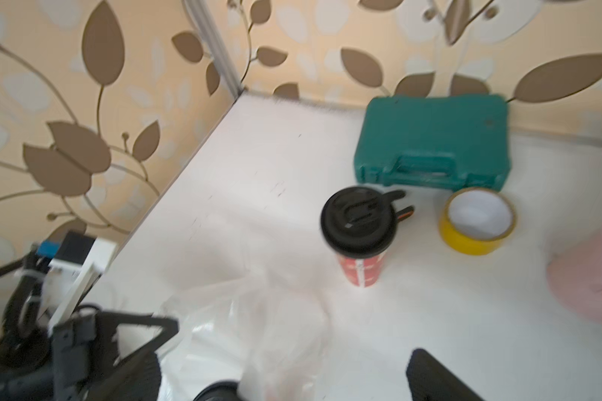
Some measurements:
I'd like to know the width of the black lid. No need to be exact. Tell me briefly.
Best guess: 3 in.
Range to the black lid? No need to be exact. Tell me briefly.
That's 11 in.
